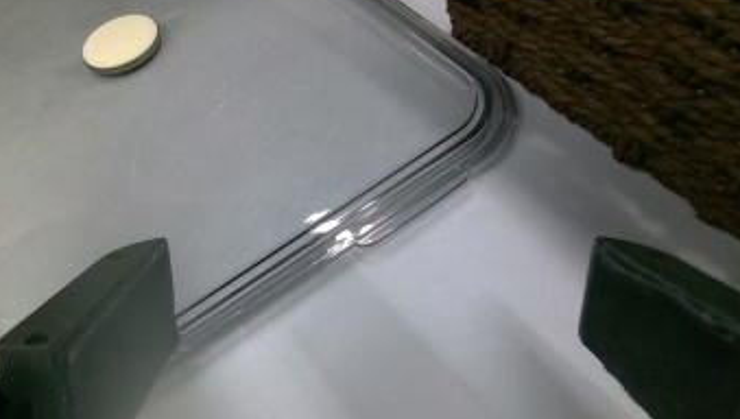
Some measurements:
- the tray at (398, 214) distance from viewpoint: 6 inches
- the disc at (121, 42) camera distance: 8 inches
- greater camera distance (the spot at (345, 304), the spot at (177, 75)): The spot at (177, 75)
